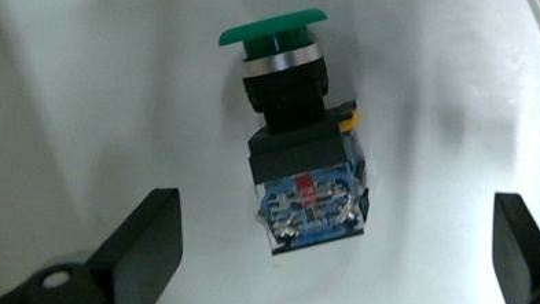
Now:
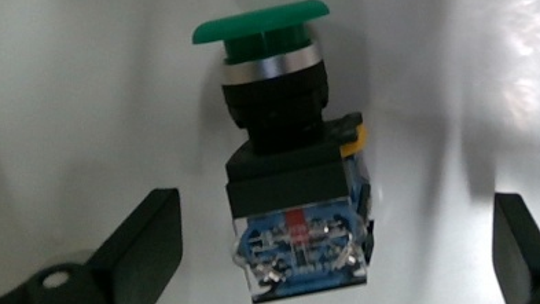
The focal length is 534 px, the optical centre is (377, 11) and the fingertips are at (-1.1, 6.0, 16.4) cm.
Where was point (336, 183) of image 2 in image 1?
[337, 153]
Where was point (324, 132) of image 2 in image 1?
[326, 114]
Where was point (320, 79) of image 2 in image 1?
[321, 71]
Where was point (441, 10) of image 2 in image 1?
[417, 14]
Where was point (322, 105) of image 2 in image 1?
[323, 92]
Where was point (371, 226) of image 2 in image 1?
[366, 191]
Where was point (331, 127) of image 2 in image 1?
[331, 111]
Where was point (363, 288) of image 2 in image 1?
[361, 237]
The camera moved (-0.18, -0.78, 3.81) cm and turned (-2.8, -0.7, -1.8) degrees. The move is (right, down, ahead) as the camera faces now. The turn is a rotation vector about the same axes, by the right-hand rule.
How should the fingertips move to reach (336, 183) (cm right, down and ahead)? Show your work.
In image 1: (337, 153)
Lens distortion: small
Without the rotation = (337, 153) rotated by (2.8, 0.7, 1.8) degrees = (340, 124)
Disparity in y = 124 − 183 = -59 px
Pixels from centre = 124 − 11 = 113 px
Depth = (focal length × move down − pixels from centre × move ahead) ÷ disparity = (534 × (-0.78) − 113 × 3.81) ÷ (-59) = (-416.52 − 430.53) ÷ (-59) = -847.05 ÷ (-59) = 14.4 cm
Right of the camera = (x − centre x) × depth ÷ focal length = (336 − 377) × 14.4 ÷ 534 = -1.1 cm
Down from the camera = (y − centre y) × depth ÷ focal length = (183 − 11) × 14.4 ÷ 534 = 4.6 cm
Offset = (right, down, depth) − fingertips = (-1.1, 4.6, 14.4) − (-1.1, 6.0, 16.4) = (0.0, -1.4, -2.0) cm
Would closing now pinch that exact spot? maybe
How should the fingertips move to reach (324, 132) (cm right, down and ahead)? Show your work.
In image 1: (326, 114)
Lens distortion: small
Without the rotation = (326, 114) rotated by (2.8, 0.7, 1.8) degrees = (330, 86)
Disparity in y = 86 − 132 = -46 px
Pixels from centre = 86 − 11 = 75 px
Depth = (focal length × move down − pixels from centre × move ahead) ÷ disparity = (534 × (-0.78) − 75 × 3.81) ÷ (-46) = (-416.52 − 285.75) ÷ (-46) = -702.27 ÷ (-46) = 15.3 cm
Right of the camera = (x − centre x) × depth ÷ focal length = (324 − 377) × 15.3 ÷ 534 = -1.5 cm
Down from the camera = (y − centre y) × depth ÷ focal length = (132 − 11) × 15.3 ÷ 534 = 3.5 cm
Offset = (right, down, depth) − fingertips = (-1.5, 3.5, 15.3) − (-1.1, 6.0, 16.4) = (-0.4, -2.5, -1.1) cm
Would closing now pinch that exact spot? no
